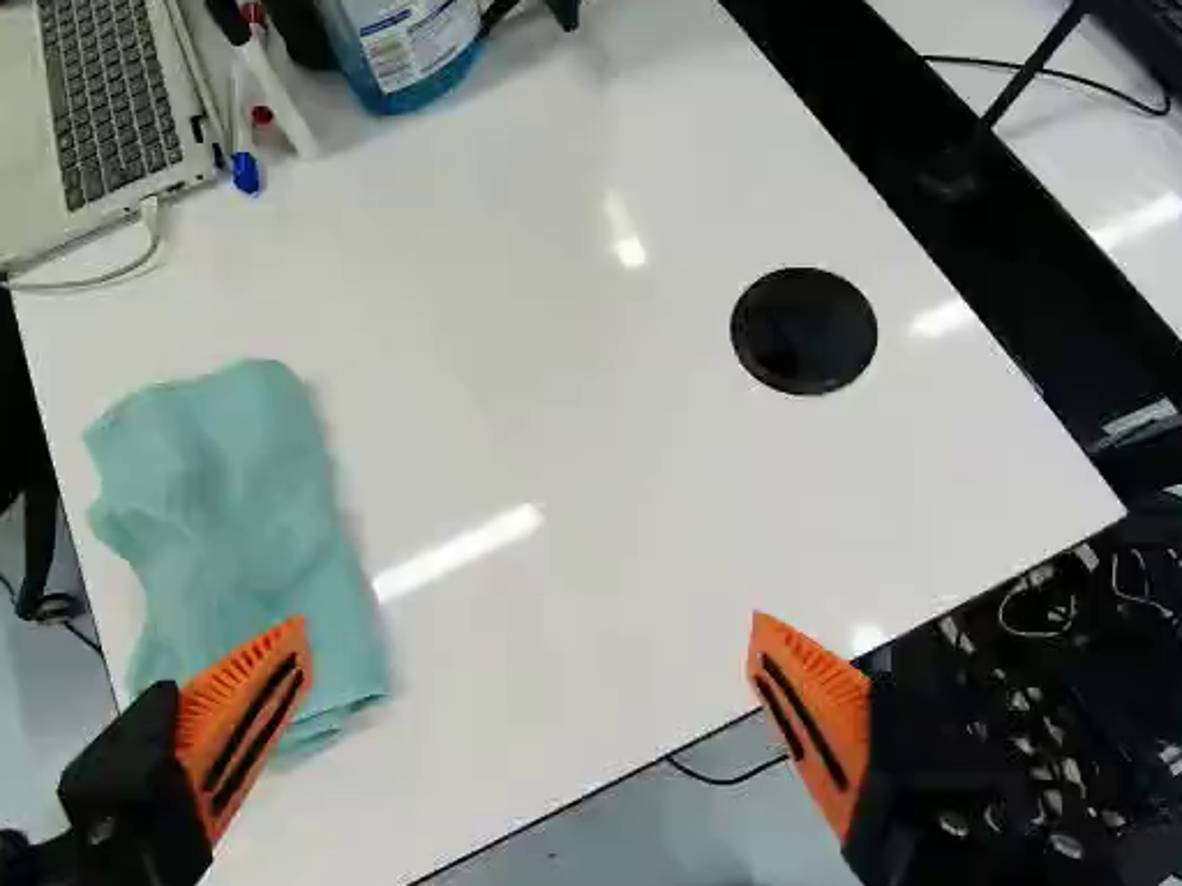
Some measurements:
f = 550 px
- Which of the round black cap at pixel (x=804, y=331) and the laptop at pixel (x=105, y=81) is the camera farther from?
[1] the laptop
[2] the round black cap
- 1
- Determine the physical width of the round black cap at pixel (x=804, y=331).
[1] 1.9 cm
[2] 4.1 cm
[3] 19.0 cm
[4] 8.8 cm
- 4
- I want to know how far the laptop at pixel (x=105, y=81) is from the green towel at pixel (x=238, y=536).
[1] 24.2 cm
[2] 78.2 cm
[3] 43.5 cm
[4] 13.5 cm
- 3
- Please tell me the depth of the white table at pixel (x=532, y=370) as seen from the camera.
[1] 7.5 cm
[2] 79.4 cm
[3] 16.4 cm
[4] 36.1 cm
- 4
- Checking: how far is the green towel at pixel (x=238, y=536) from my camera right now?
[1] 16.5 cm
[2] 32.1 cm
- 2
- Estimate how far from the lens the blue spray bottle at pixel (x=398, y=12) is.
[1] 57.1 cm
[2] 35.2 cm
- 2
